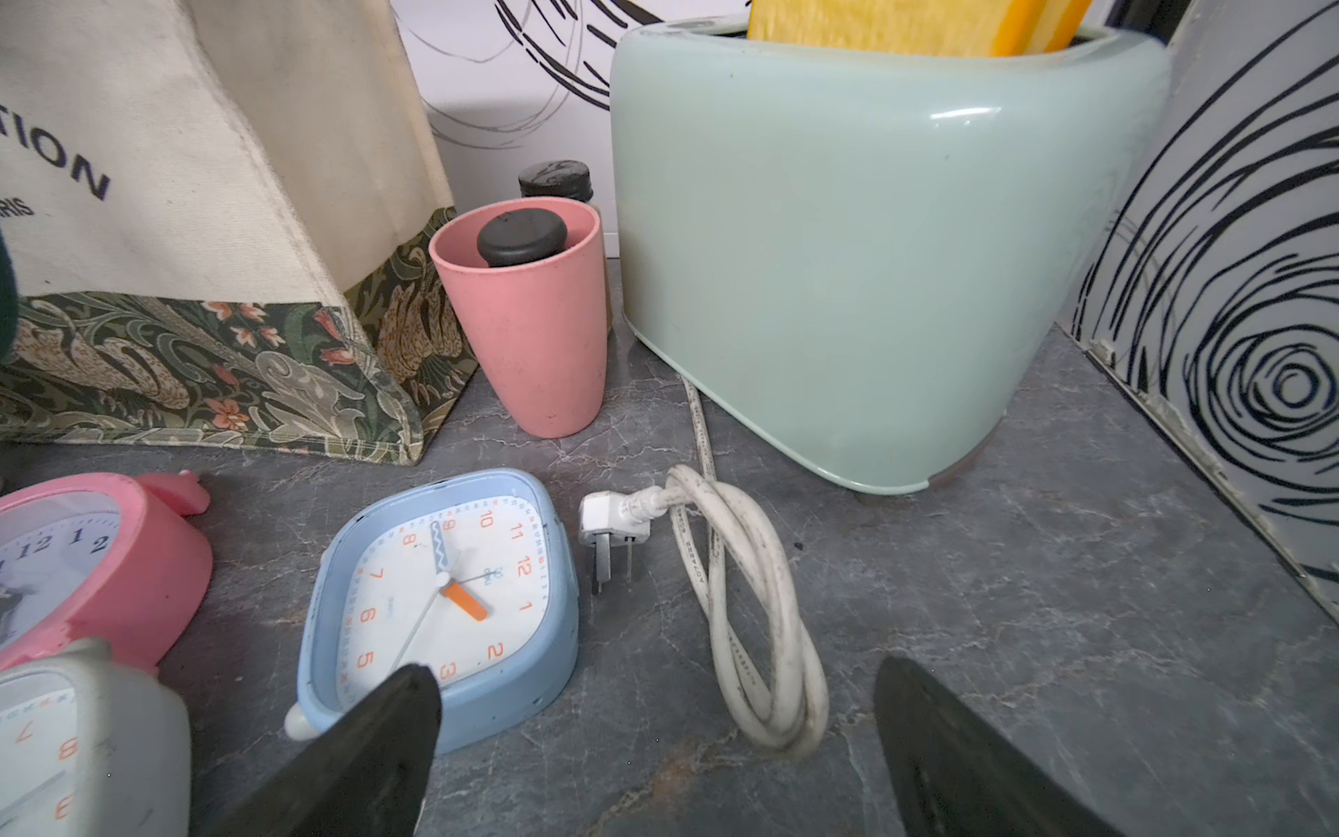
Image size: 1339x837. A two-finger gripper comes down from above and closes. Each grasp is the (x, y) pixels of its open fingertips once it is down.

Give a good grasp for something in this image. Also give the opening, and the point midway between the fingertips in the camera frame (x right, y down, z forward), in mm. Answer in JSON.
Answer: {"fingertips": [[643, 548], [808, 568]], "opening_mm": 53, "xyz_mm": [22, 43, 153]}

